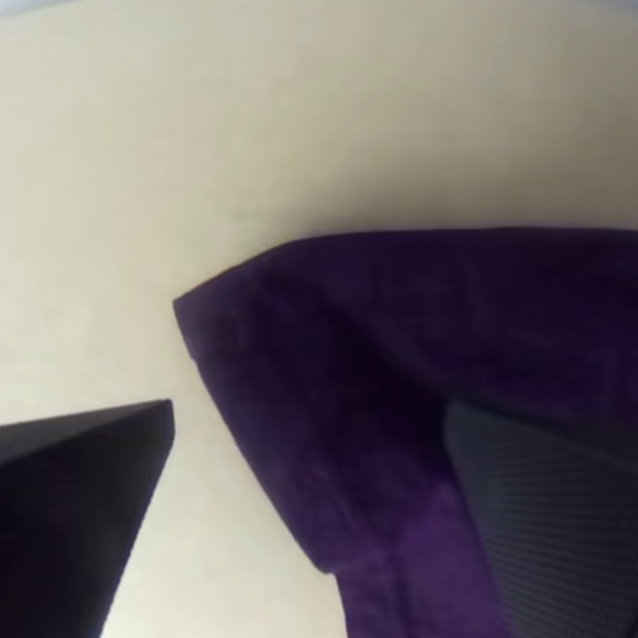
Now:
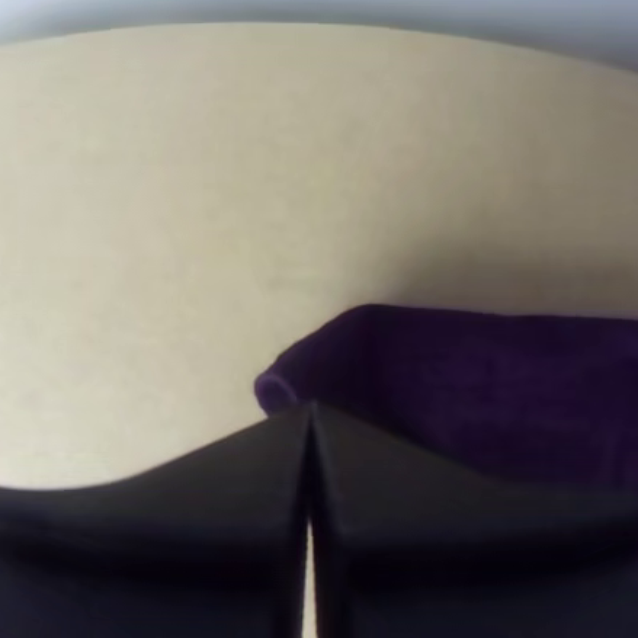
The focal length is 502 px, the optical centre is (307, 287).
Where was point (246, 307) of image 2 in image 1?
[211, 240]
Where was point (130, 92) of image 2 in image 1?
[95, 54]
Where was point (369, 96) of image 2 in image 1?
[329, 35]
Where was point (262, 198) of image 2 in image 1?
[224, 135]
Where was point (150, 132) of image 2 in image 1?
[115, 87]
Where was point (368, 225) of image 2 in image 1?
[332, 153]
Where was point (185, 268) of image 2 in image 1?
[149, 208]
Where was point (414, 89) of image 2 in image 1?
[374, 25]
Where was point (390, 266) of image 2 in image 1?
[356, 190]
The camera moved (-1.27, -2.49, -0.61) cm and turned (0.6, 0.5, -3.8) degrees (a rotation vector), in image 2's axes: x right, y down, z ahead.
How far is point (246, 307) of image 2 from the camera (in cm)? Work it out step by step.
In image 1: (211, 240)
Lens distortion: small
Corrected for the turn = (211, 240) rotated by (-0.6, -0.5, 3.8) degrees = (210, 239)
Parallax in y = 239 - 307 = -68 px
Pixels from centre = 239 - 287 = -48 px
Depth = (focal length * move down - pixels from centre * move ahead) / parallax = (502 * (-2.49) - (-48) * (-0.61)) / (-68) = (-1249.98 - 29.28) / (-68) = -1279.26 / (-68) = 18.8 cm
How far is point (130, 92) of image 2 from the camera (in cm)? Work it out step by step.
In image 1: (95, 54)
Lens distortion: too large to triangulate
Estimated depth: about 21.6 cm
